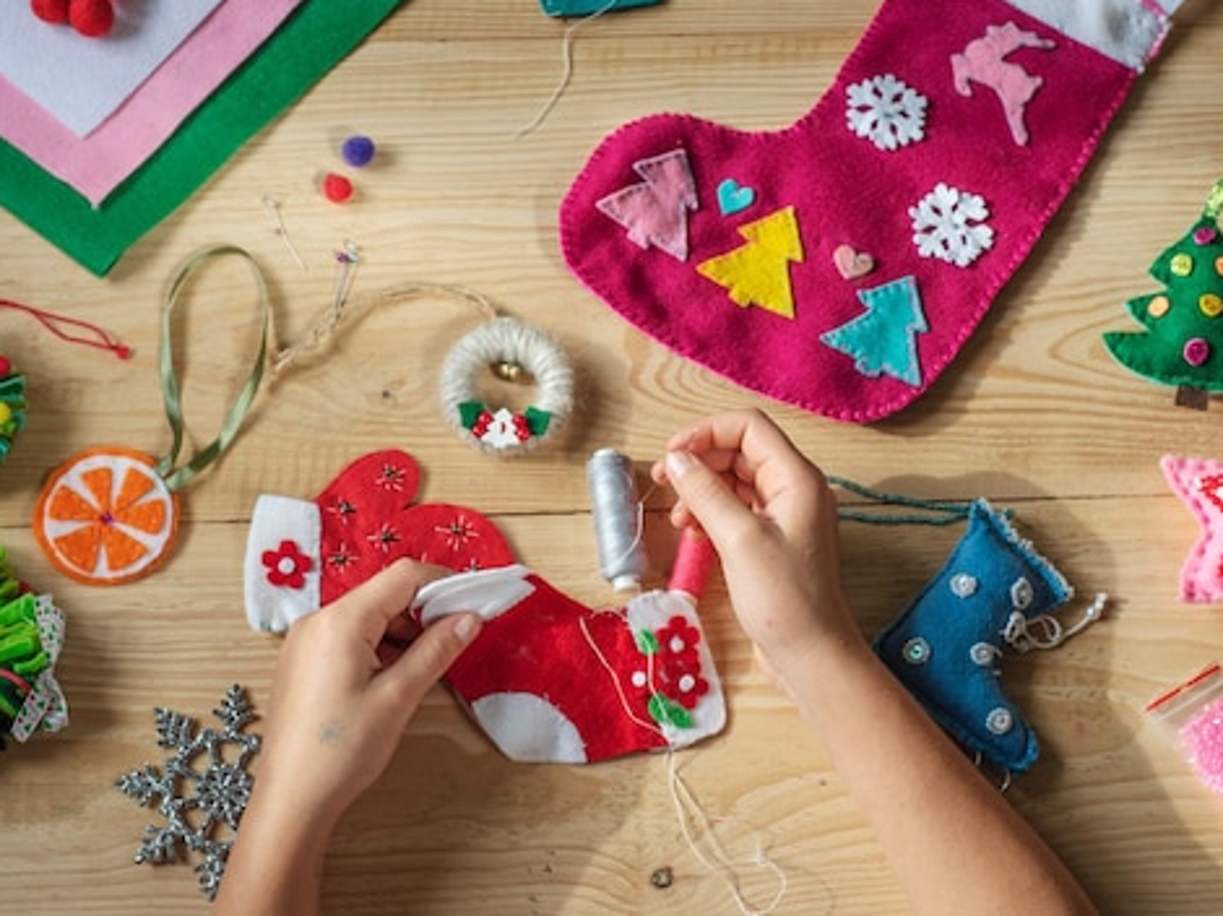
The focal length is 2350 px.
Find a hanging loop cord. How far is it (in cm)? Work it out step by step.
Location: (173, 378)
Endpoints: (183, 485), (230, 245)
Apparent span = √((230 − 183)² + (485 − 245)²) = 245 px
Actual span ≈ 9.2 cm
Depth = focal length × actual span ÷ apparent span = 2350 × 9.2 ÷ 245 = 88.2 cm
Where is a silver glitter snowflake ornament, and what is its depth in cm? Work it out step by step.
Location: (196, 789)
Endpoints: (178, 862), (235, 685)
Apparent span = √((235 − 178)² + (862 − 685)²) = 186 px
Actual span ≈ 6.8 cm
Depth = focal length × actual span ÷ apparent span = 2350 × 6.8 ÷ 186 = 85.9 cm
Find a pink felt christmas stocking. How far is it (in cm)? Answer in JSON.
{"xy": [883, 167], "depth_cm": 92.9}
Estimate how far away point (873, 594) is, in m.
0.887
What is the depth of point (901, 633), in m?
0.871
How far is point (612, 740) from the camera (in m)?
0.863
